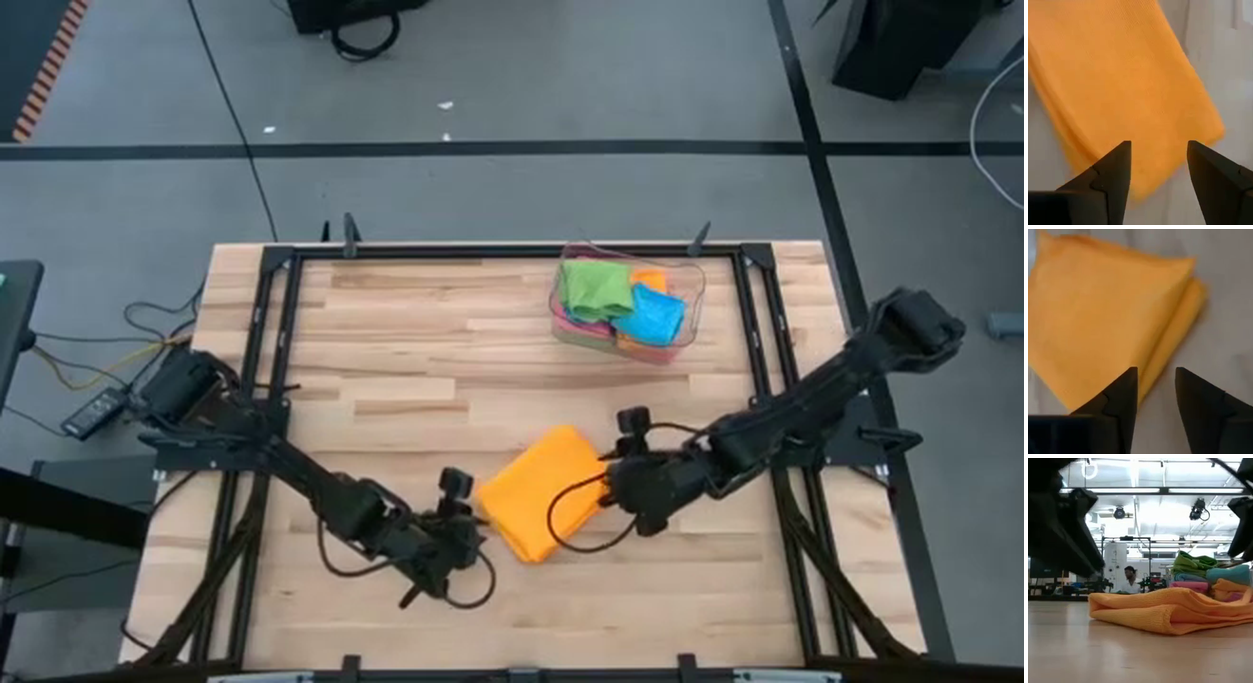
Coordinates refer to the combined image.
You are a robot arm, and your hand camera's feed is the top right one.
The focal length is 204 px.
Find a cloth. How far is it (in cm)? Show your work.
Position in the image: (1114, 81)
Opposite edges: (1047, 109), (1180, 46)
Apparent size = √((1180 - 1047)² + (109 - 46)²) = 147 px
Actual size ≈ 13.7 cm
Depth = focal length × actual size / apparent size = 204 × 13.7 / 147 = 19.0 cm
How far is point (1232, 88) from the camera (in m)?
0.258
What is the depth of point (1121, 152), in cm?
8.8
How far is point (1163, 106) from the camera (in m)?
0.182
